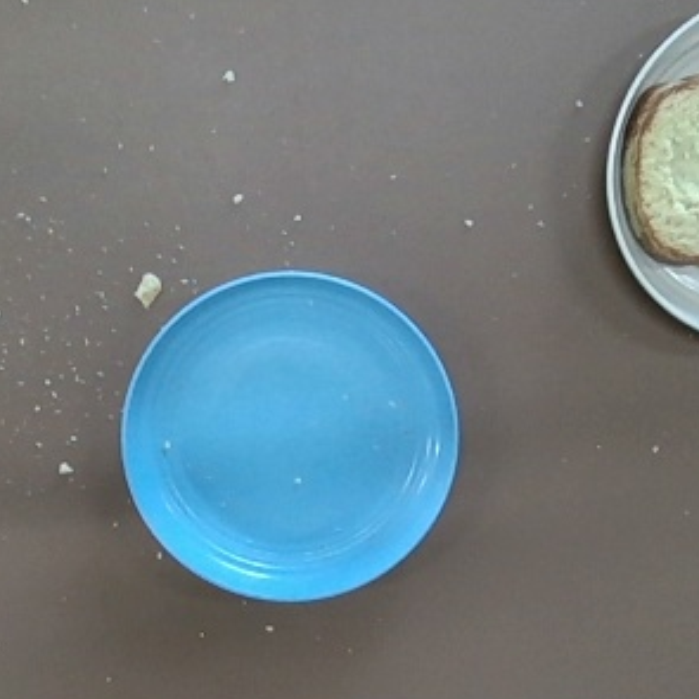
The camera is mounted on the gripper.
The physical width of the blue plate comes out to 0.197 meters.
The blue plate has a depth from the camera of 0.554 meters.
